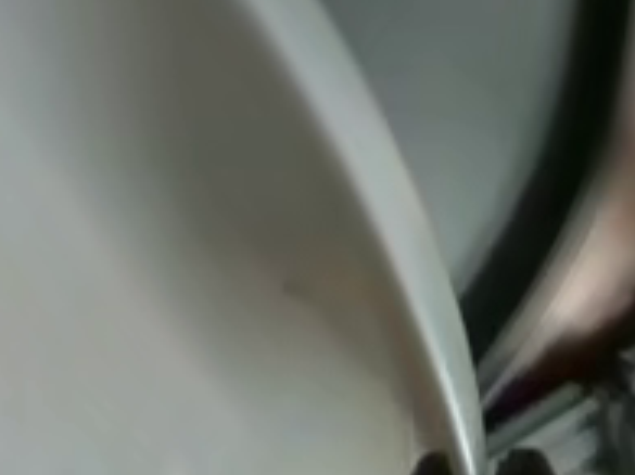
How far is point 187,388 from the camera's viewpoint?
0.14 m

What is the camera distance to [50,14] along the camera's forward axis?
12.5cm

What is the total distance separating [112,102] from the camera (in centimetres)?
12.7

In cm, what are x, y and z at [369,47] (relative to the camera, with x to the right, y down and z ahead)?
(1.6, -5.6, 30.7)

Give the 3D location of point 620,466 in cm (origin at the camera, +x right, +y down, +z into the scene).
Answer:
(11.8, 8.9, 40.7)

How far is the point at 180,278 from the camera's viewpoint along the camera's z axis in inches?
5.18

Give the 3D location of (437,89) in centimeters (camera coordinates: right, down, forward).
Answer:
(3.8, -4.6, 32.3)

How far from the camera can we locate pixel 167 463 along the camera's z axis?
14.1cm

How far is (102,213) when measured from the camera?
13.3 cm

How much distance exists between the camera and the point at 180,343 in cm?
13.5

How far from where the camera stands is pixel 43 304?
5.55 inches

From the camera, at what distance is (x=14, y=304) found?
14.2 centimetres
